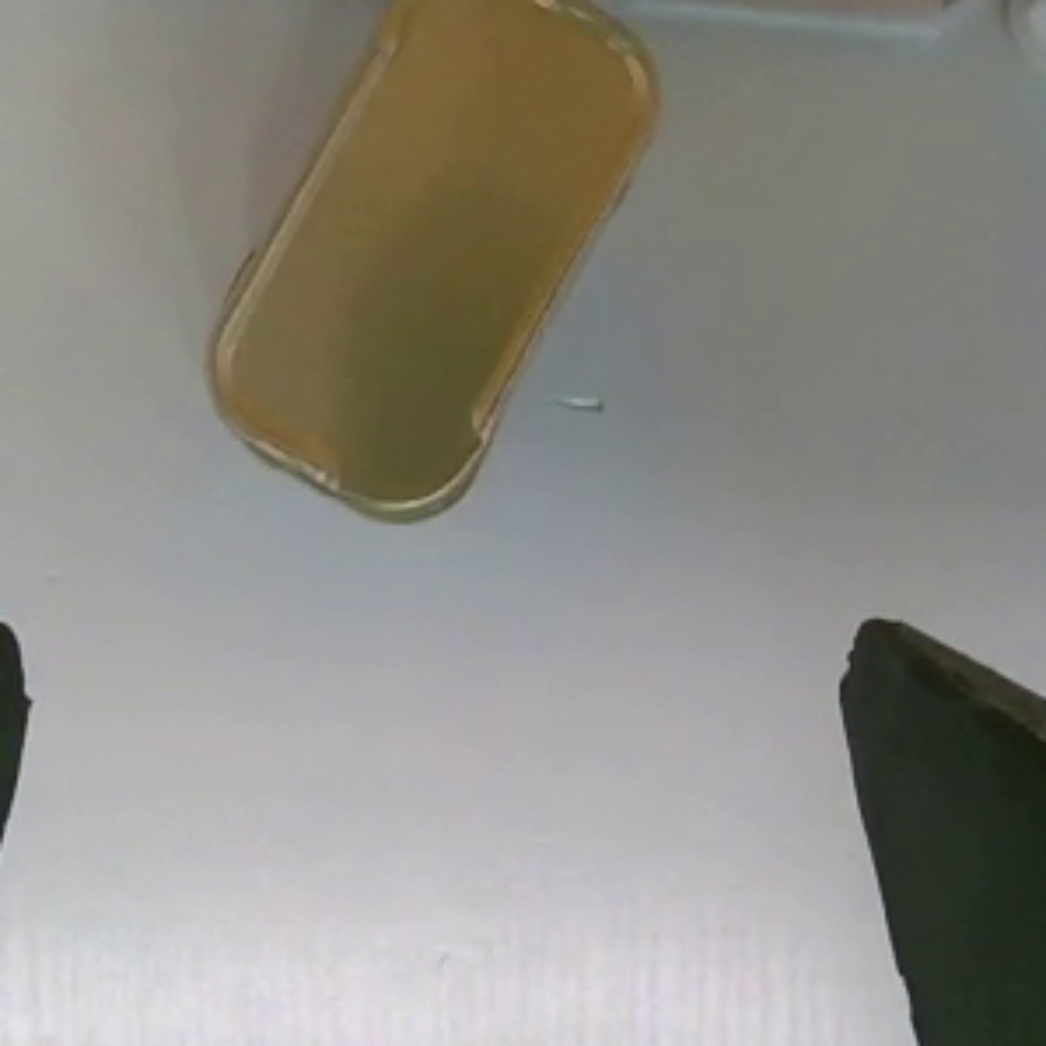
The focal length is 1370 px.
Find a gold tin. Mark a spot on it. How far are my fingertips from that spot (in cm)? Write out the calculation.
Where the fingertips would meet: at (430, 651), depth: about 14.9 cm
Gold tin: at (379, 323), depth: about 23.5 cm
Forward = object depth - fingertip depth = 23.5 - 14.9 = 8.6 cm
Right of the fingertips: about -1.0 cm
Down from the fingertips: about -4.7 cm
Total distance = sqrt(forward^2 + right^2 + down^2) = sqrt(8.6^2 + (-1.0)^2 + (-4.7)^2) = 9.9 cm
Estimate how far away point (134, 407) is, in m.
0.281
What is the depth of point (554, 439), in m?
0.283
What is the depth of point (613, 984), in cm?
28.2
